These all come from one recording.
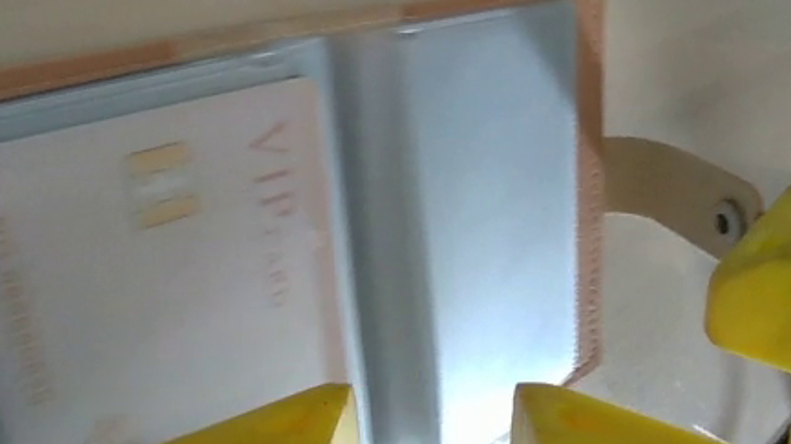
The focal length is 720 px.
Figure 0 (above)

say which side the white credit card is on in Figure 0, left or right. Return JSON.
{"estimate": "left"}

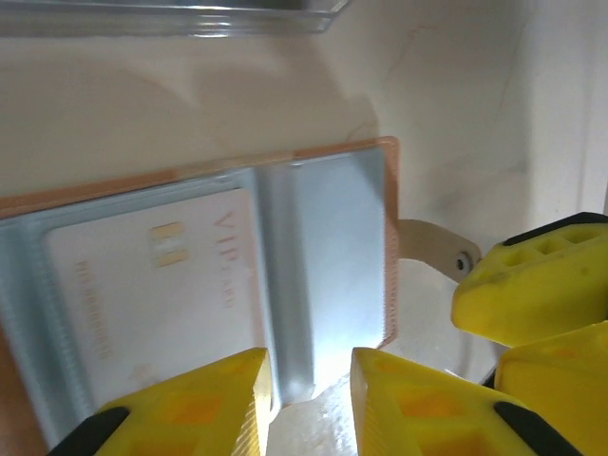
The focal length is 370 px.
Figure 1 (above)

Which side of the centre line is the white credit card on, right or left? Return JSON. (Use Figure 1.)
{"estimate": "left"}

